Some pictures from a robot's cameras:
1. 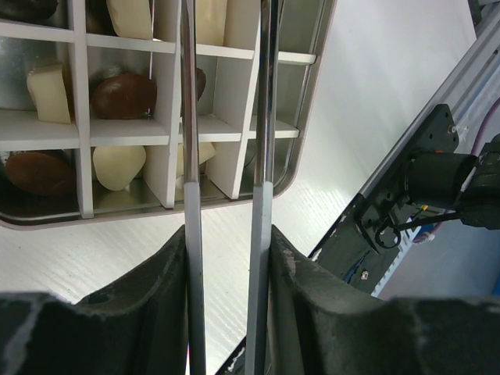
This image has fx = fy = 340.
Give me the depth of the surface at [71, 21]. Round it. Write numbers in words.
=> Fifteen centimetres
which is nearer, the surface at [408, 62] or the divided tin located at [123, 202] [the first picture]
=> The divided tin located at [123, 202]
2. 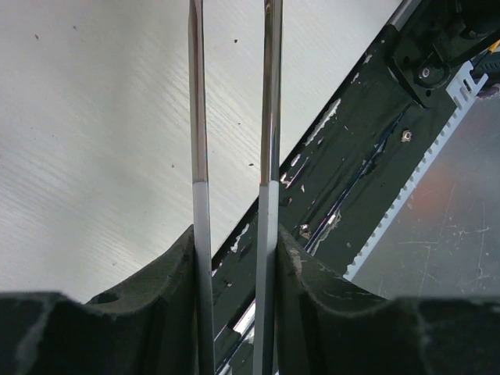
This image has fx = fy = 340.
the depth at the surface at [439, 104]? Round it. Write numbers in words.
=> Thirty-two centimetres
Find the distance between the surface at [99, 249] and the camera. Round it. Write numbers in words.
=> Twenty-two centimetres
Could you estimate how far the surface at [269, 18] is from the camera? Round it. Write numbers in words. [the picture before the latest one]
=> Eleven centimetres
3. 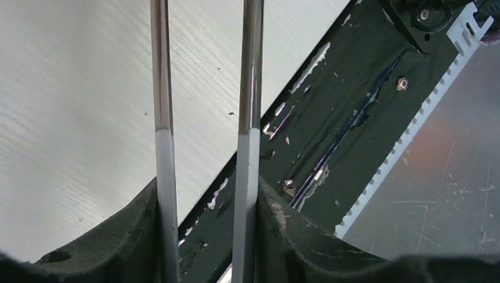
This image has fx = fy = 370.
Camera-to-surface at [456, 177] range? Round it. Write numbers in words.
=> Thirty-eight centimetres
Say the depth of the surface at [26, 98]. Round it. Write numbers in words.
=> Nineteen centimetres
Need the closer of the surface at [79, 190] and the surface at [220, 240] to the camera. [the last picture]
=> The surface at [79, 190]
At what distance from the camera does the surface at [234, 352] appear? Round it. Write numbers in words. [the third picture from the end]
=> Thirty-one centimetres
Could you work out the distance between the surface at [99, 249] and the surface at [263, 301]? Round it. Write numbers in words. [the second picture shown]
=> Fifteen centimetres
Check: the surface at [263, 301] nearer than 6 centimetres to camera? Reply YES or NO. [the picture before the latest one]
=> NO
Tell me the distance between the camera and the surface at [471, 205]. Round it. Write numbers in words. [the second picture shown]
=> Thirty-eight centimetres
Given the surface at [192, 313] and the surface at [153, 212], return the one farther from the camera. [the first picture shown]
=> The surface at [153, 212]
